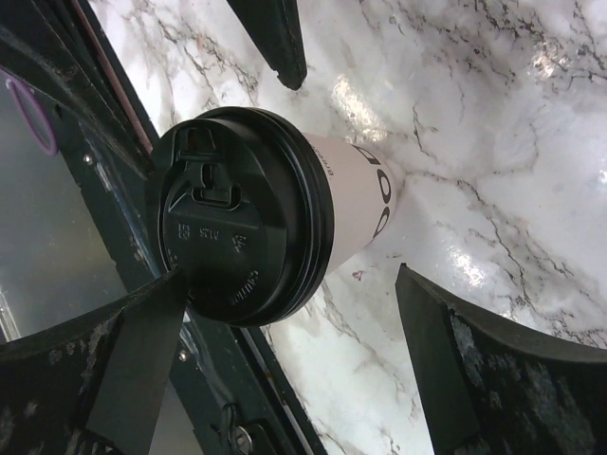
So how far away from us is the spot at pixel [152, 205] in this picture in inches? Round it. 6
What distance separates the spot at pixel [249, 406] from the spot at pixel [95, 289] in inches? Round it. 10
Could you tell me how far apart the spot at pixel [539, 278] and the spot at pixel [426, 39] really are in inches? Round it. 6
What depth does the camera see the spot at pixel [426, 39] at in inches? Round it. 8
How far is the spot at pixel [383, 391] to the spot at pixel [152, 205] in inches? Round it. 8
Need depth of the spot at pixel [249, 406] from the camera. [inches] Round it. 13
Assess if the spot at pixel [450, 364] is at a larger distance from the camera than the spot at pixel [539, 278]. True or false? False.
